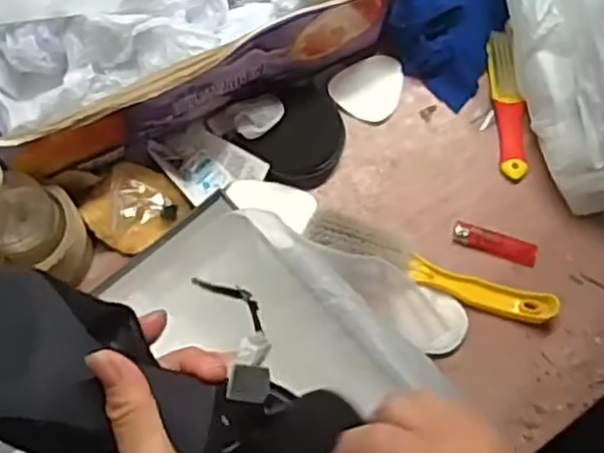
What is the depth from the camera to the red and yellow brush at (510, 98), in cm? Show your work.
Opposite edges: (498, 31), (518, 182)
Physical span parallel to the image plane ≈ 15.3 cm
Apparent span = √((518 − 498)² + (182 − 31)²) = 152 px
Focal length ≈ 720 px
Depth = focal length × physical span ÷ apparent span = 720 × 15.3 ÷ 152 = 72.5 cm
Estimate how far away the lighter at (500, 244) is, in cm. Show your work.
Opposite edges: (452, 230), (537, 259)
Physical span parallel to the image plane ≈ 8.4 cm
Apparent span = √((537 − 452)² + (259 − 230)²) = 90 px
Depth = focal length × physical span ÷ apparent span = 720 × 8.4 ÷ 90 = 67.2 cm
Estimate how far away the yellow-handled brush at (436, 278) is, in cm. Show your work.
Opposite edges: (309, 223), (556, 320)
Physical span parallel to the image plane ≈ 23.8 cm
Apparent span = √((556 − 309)² + (320 − 223)²) = 265 px
Depth = focal length × physical span ÷ apparent span = 720 × 23.8 ÷ 265 = 64.7 cm
